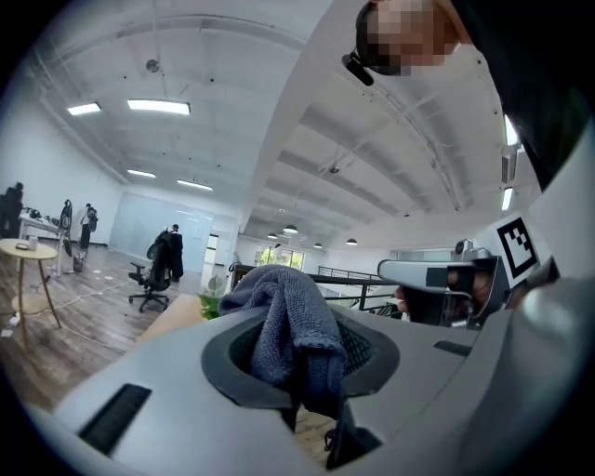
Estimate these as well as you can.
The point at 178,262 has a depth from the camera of 1.704 meters.
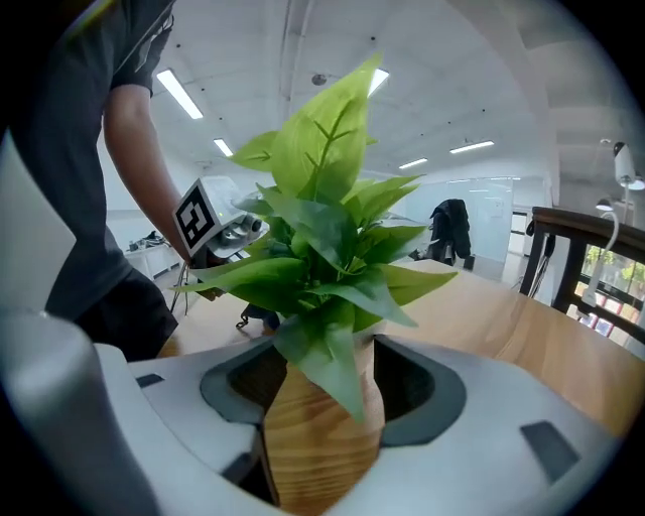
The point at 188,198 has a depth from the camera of 0.134 meters.
